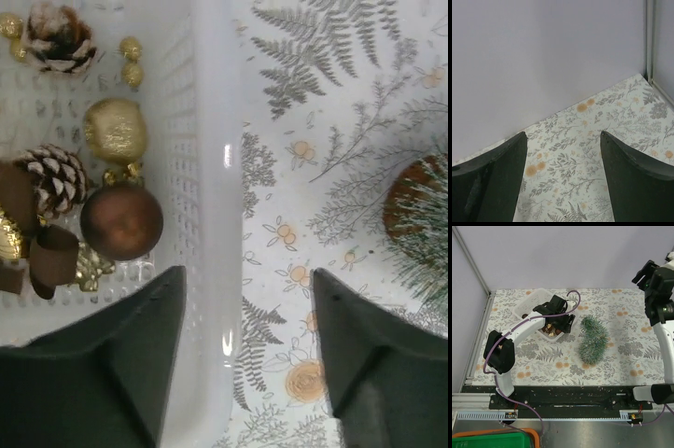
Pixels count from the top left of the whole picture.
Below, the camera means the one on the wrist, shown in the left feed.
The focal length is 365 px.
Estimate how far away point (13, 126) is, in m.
0.23
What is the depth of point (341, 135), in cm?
26.2
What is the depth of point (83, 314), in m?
0.26
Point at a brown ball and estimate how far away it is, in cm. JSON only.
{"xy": [121, 220], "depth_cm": 20.7}
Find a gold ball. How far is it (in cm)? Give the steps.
Location: (115, 131)
Edges: (115, 98), (115, 162)
Span in the image = 162 - 98 = 64 px
Real span ≈ 3.6 cm
Depth = focal length · real span / span in the image = 365 · 3.6 / 64 = 20.5 cm
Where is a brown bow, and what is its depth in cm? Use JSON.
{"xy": [25, 233], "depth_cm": 19.7}
